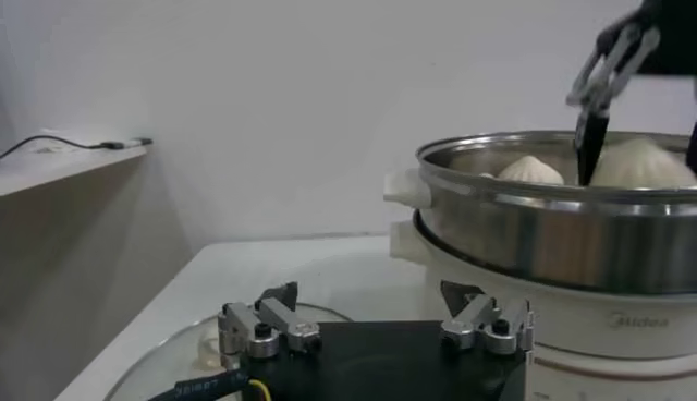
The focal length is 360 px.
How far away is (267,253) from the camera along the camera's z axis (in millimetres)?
682

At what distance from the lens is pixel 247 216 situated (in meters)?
0.731

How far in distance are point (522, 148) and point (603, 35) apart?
0.226 meters

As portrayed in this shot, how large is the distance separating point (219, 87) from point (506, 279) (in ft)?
1.949

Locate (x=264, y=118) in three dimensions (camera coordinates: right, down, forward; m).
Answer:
(-0.165, -0.160, 0.671)

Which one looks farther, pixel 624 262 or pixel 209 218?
pixel 209 218

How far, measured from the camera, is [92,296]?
791mm

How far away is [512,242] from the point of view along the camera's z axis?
0.850ft

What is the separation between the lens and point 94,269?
2.524 feet

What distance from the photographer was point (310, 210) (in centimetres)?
72.6

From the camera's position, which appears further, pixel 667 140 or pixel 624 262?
pixel 667 140

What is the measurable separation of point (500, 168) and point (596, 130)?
216 mm

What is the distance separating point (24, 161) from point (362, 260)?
55.9 centimetres

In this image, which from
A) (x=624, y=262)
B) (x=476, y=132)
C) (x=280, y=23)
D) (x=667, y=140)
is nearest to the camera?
(x=624, y=262)

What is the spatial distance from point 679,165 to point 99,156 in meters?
0.723

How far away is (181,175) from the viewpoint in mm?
706

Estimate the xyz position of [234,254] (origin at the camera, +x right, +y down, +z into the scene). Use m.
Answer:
(-0.224, 0.097, 0.684)

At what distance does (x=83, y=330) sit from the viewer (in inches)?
32.24

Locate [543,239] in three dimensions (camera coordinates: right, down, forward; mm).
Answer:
(132, 24, 245)

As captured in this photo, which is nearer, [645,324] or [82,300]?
[645,324]

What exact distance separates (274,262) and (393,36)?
449 mm

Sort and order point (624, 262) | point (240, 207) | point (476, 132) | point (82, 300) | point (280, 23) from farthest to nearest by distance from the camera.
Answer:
point (82, 300) → point (240, 207) → point (476, 132) → point (280, 23) → point (624, 262)

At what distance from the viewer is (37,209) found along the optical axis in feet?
2.386
